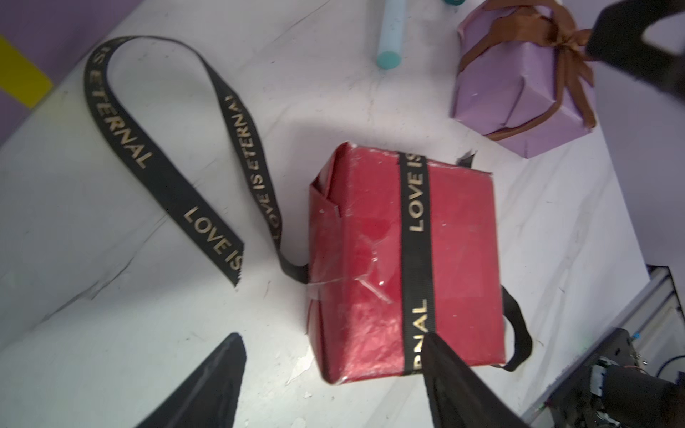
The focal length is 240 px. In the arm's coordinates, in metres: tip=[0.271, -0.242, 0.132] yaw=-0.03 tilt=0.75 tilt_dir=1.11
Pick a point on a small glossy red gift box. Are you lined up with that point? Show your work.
Small glossy red gift box: pixel (365, 332)
Where the gripper would land if lowered vertically: (287, 303)
Gap right in the image ≈ 0.032 m
Gap up in the image ≈ -0.006 m
Image right, in the arm's axes = (cos(yaw), sin(yaw)) = (cos(-0.03), sin(-0.03)) = (1.000, -0.030)
Image up, in the arm's axes = (-sin(yaw), cos(yaw)) = (0.030, 1.000)
Move = gap right × image right + gap up × image up = 0.032 × (1.000, -0.030) + (-0.006) × (0.030, 1.000) = (0.032, -0.007) m
Target = tip + move = (0.271, -0.242) + (0.032, -0.007) = (0.303, -0.249) m
Distance to move = √(0.032² + (-0.007)²) = 0.033 m
Lined up (within 0.02 m)? 0.033 ≥ 0.02, so no
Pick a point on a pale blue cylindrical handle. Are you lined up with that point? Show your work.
Pale blue cylindrical handle: pixel (389, 58)
Where the gripper would land if lowered vertically: (287, 303)
Gap right in the image ≈ 0.094 m
Gap up in the image ≈ 0.228 m
Image right, in the arm's axes = (cos(yaw), sin(yaw)) = (cos(-0.03), sin(-0.03)) = (1.000, -0.030)
Image up, in the arm's axes = (-sin(yaw), cos(yaw)) = (0.030, 1.000)
Move = gap right × image right + gap up × image up = 0.094 × (1.000, -0.030) + 0.228 × (0.030, 1.000) = (0.101, 0.225) m
Target = tip + move = (0.271, -0.242) + (0.101, 0.225) = (0.372, -0.017) m
Distance to move = √(0.101² + 0.225²) = 0.247 m
Lined up (within 0.02 m)? 0.247 ≥ 0.02, so no
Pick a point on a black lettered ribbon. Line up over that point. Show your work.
Black lettered ribbon: pixel (141, 155)
Where the gripper would land if lowered vertically: (287, 303)
Gap right in the image ≈ -0.110 m
Gap up in the image ≈ 0.104 m
Image right, in the arm's axes = (cos(yaw), sin(yaw)) = (cos(-0.03), sin(-0.03)) = (1.000, -0.030)
Image up, in the arm's axes = (-sin(yaw), cos(yaw)) = (0.030, 1.000)
Move = gap right × image right + gap up × image up = -0.110 × (1.000, -0.030) + 0.104 × (0.030, 1.000) = (-0.107, 0.107) m
Target = tip + move = (0.271, -0.242) + (-0.107, 0.107) = (0.164, -0.135) m
Distance to move = √((-0.107)² + 0.107²) = 0.151 m
Lined up already (within 0.02 m)? 0.151 ≥ 0.02, so no
